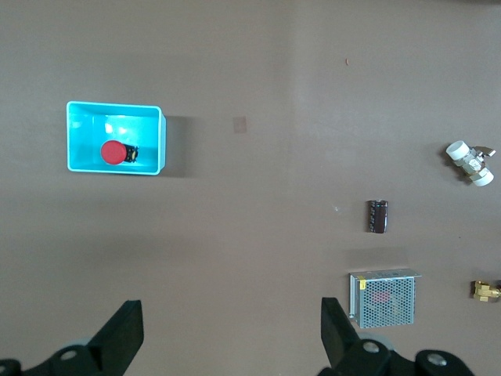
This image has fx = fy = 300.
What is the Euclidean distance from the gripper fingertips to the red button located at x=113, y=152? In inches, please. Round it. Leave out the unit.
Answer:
16
